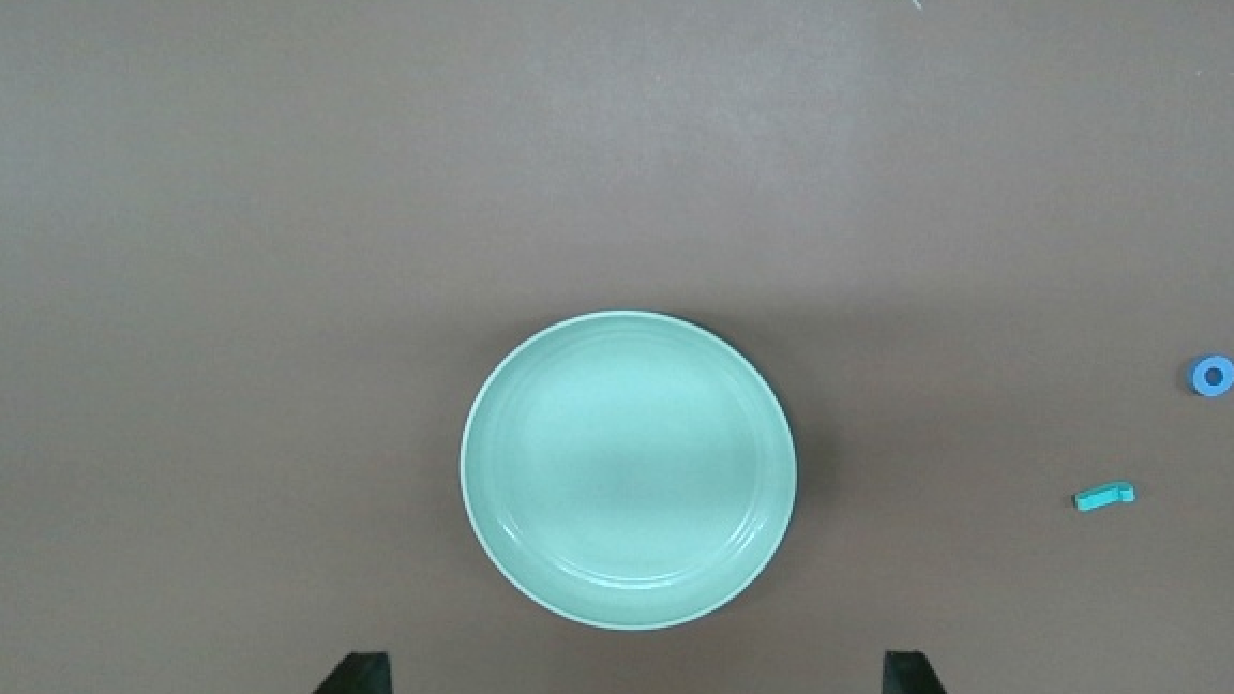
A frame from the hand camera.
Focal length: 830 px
Looking at the picture, what's the actual width of the green plate at column 626, row 444 in inches? Just the number. -> 7.8
Depth reading at the green plate at column 626, row 444 in inches? Just the number. -> 20.1
